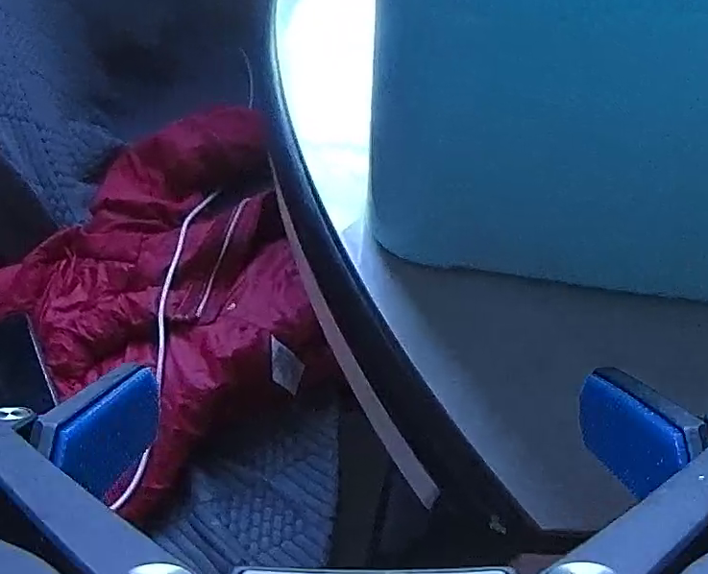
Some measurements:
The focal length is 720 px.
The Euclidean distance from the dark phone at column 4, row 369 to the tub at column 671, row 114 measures 21 inches.
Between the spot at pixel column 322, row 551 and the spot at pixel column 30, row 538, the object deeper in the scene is the spot at pixel column 322, row 551.
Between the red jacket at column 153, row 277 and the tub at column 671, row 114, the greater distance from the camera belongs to the red jacket.
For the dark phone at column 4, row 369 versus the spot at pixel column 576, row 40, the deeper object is the dark phone at column 4, row 369.
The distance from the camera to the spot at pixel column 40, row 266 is 23 inches.
